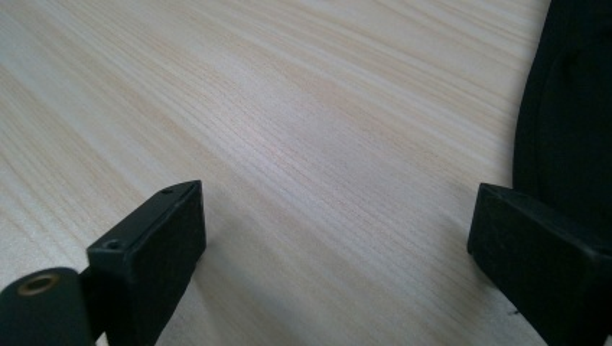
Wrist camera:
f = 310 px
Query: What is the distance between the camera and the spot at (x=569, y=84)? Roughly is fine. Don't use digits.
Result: one hundred thirty millimetres
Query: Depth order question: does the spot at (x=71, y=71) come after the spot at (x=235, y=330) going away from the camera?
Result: yep
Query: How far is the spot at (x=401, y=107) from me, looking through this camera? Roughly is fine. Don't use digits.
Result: one hundred thirty millimetres
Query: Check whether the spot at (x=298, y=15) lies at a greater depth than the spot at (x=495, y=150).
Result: yep
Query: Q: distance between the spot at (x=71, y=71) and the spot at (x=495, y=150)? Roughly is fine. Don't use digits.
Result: one hundred eighty-two millimetres
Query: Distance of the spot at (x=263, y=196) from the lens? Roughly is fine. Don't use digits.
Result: one hundred twelve millimetres
